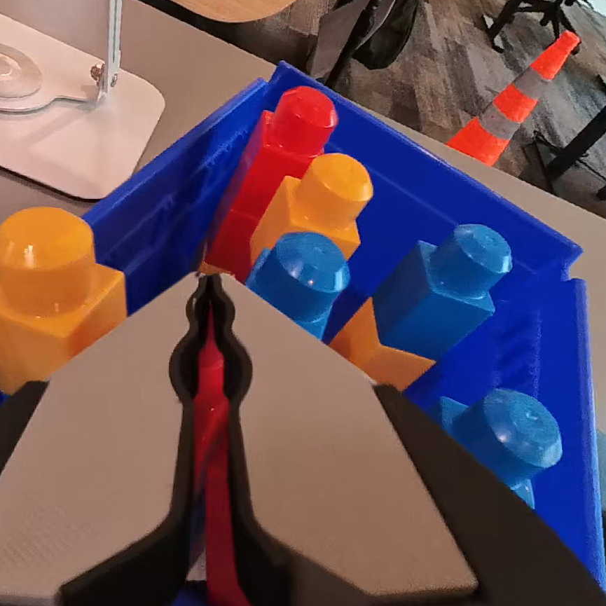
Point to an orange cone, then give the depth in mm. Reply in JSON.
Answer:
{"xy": [515, 104], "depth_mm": 1754}

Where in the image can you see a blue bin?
(493, 190)

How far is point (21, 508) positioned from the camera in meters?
0.07

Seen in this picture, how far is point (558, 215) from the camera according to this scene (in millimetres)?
664

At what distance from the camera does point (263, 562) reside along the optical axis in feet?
0.23

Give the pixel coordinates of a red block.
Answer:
(213, 460)

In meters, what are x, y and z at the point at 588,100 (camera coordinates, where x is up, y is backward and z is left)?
(1.346, -4.263, -1.837)

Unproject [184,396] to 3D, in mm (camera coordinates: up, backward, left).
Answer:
(-17, -96, 22)

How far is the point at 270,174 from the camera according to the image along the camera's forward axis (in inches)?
10.35

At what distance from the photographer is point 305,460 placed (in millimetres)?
81

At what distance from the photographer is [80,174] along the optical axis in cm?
35.1

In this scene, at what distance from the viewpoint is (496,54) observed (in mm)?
4067

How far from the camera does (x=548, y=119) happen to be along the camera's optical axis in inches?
142.90
